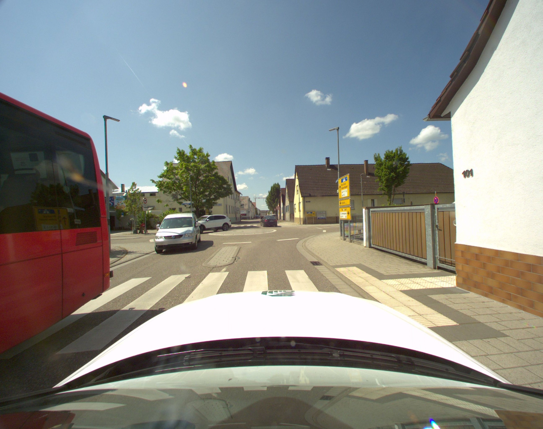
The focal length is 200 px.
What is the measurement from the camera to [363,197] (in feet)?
91.8

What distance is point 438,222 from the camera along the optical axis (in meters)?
5.02

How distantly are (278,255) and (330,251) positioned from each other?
6.83 ft

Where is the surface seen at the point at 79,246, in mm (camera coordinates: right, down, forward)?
(-2743, 464, 2850)

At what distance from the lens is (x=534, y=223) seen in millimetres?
2758

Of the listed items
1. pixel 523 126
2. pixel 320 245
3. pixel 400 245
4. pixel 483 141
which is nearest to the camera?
pixel 523 126

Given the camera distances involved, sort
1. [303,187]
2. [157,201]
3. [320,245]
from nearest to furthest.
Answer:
[320,245], [157,201], [303,187]

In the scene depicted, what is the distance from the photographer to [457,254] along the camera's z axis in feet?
12.6

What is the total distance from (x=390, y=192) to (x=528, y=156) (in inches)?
994

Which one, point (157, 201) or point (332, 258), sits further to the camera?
point (157, 201)

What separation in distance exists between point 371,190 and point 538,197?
27922 mm

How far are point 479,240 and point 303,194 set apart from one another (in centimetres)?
2416

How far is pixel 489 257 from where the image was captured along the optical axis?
131 inches

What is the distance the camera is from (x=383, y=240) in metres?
7.45

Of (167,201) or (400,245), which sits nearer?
(400,245)

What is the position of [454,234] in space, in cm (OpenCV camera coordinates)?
(343, 41, 389)

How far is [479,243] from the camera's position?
3.46 m

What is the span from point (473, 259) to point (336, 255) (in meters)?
3.79

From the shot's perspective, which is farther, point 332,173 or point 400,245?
point 332,173

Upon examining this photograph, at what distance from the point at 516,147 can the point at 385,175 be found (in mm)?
23696

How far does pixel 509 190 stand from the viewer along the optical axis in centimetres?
303

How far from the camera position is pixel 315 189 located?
1117 inches

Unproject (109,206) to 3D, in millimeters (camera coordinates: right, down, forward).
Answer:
(-2861, -120, 3515)
